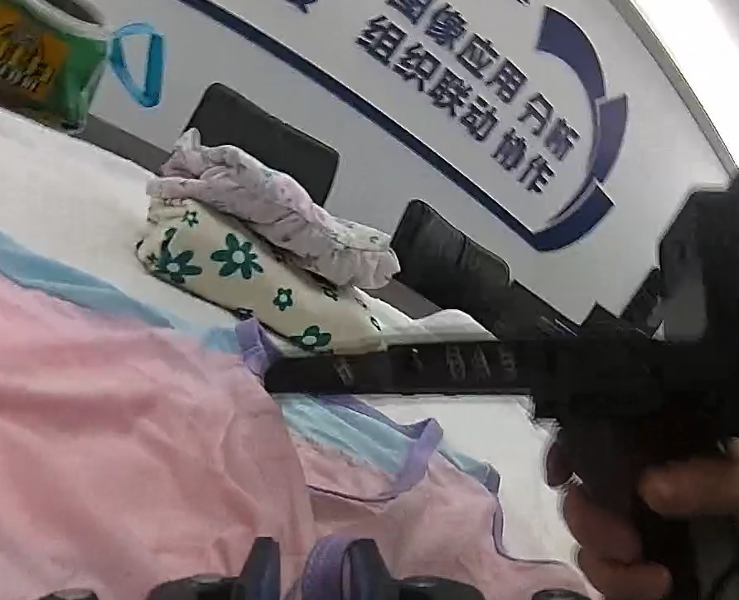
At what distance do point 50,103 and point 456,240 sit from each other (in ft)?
4.901

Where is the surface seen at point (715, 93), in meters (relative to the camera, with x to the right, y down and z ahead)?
(2.254, -1.437, 3.429)

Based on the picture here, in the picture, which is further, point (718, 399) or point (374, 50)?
point (374, 50)

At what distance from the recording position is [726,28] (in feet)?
9.486

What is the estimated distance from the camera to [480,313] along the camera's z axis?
204.0cm

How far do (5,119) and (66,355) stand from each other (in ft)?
1.304

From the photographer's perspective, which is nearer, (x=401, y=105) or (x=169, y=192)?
(x=169, y=192)

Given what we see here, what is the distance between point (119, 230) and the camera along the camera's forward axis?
42.3cm

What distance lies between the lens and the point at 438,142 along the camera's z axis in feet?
10.062

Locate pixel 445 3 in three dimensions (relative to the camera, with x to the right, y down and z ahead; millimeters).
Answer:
(387, -1460, 2760)

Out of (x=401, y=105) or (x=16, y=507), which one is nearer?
(x=16, y=507)

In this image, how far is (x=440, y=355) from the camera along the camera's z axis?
188 mm

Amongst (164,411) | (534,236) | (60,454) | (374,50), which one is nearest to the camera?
(60,454)

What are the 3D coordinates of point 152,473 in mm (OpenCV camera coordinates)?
(-72, 57, 191)

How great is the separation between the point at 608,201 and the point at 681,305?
12.345 feet

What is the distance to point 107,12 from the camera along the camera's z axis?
2207 millimetres

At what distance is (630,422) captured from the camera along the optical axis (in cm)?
18.8

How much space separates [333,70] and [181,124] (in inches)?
28.49

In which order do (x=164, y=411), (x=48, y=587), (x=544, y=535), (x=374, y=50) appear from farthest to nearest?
(x=374, y=50), (x=544, y=535), (x=164, y=411), (x=48, y=587)

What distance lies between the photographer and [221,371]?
0.288m

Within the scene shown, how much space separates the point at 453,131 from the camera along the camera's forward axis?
3.074m

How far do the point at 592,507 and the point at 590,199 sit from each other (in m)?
3.693

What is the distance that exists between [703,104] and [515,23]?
5.213 ft
